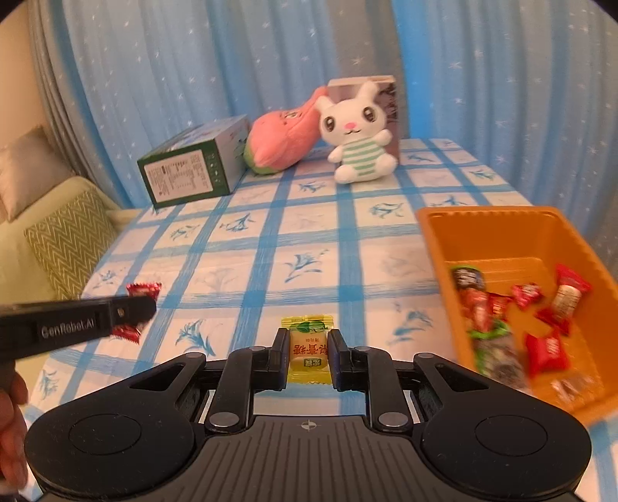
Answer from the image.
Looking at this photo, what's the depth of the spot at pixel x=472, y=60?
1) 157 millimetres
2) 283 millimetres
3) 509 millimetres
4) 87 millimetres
3
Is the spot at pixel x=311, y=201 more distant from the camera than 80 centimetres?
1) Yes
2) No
2
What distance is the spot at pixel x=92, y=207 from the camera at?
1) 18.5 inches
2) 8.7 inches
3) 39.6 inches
3
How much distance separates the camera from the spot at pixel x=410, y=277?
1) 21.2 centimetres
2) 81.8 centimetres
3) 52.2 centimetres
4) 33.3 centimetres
4
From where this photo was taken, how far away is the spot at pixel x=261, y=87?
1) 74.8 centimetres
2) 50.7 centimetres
1
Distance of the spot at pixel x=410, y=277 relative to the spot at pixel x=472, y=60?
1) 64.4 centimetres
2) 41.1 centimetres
1
